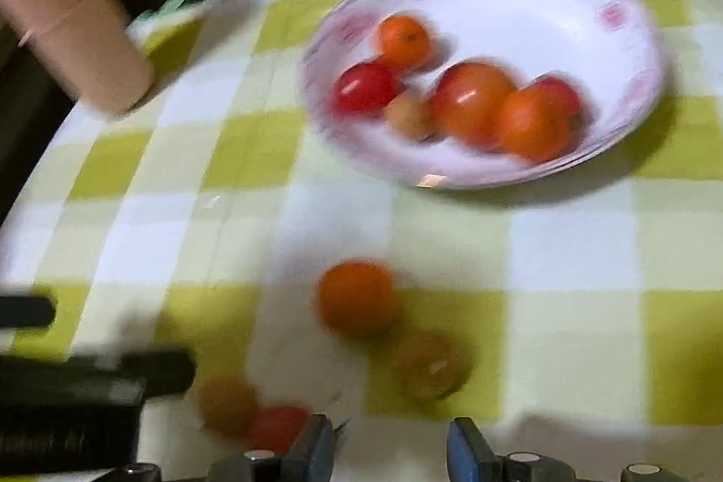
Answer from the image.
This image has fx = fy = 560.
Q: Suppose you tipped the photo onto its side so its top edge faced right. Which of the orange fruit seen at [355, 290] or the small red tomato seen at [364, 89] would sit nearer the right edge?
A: the small red tomato
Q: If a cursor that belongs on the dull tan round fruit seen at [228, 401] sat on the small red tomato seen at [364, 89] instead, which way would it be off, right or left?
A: right
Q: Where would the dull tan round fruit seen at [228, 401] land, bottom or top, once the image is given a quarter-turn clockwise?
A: top
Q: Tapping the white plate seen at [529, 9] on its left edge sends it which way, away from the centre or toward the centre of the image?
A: away from the centre
